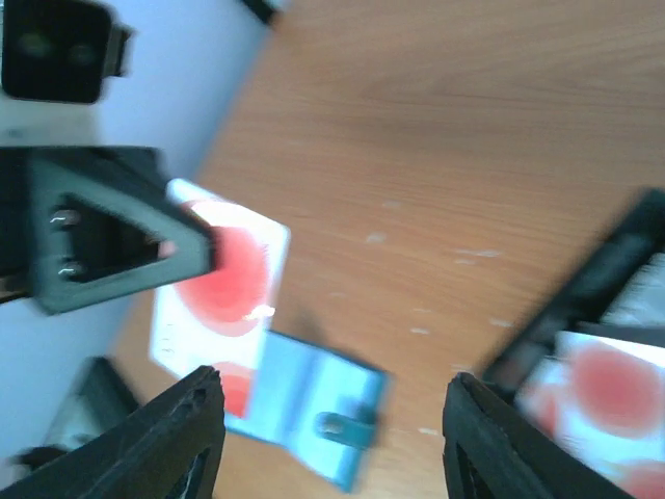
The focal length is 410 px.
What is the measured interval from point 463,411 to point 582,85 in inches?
14.07

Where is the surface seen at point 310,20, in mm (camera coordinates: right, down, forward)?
(-36, -371, 659)

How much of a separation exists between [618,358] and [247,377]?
8.17 inches

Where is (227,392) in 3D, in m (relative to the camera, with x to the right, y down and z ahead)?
(-0.041, 0.057, 0.159)

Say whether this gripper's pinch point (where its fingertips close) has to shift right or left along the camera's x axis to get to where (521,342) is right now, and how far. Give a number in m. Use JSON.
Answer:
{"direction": "right", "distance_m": 0.105}

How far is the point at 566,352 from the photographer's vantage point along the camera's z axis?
25.0 cm

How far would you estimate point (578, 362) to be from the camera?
0.797 feet

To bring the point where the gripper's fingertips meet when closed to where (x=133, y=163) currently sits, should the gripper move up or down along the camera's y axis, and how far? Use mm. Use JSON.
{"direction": "up", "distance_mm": 69}

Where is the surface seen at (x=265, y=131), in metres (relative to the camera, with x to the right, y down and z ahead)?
(-0.102, -0.178, 0.623)

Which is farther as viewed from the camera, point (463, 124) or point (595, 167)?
point (463, 124)

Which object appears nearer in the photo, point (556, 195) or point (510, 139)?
point (556, 195)

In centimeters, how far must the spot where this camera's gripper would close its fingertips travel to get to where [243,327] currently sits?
6.2

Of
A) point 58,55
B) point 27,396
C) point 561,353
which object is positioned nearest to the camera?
point 58,55

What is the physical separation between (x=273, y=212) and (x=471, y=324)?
0.304 m

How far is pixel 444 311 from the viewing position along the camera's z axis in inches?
13.53

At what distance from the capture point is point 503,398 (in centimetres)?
26.3

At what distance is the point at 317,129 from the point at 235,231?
1.411ft

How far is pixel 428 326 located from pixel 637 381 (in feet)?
0.503

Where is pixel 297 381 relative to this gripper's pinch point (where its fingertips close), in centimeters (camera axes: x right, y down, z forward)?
(-3.4, 9.4, 29.1)

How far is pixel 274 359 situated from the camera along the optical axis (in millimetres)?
387

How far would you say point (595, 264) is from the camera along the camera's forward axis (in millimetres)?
217

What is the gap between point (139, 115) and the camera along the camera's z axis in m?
0.695

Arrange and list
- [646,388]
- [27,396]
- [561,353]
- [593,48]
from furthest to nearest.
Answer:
[27,396], [593,48], [561,353], [646,388]

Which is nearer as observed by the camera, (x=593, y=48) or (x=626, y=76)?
(x=626, y=76)

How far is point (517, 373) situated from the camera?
0.839 feet

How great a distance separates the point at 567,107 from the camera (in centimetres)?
33.8

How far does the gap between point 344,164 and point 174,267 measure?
35.9 centimetres
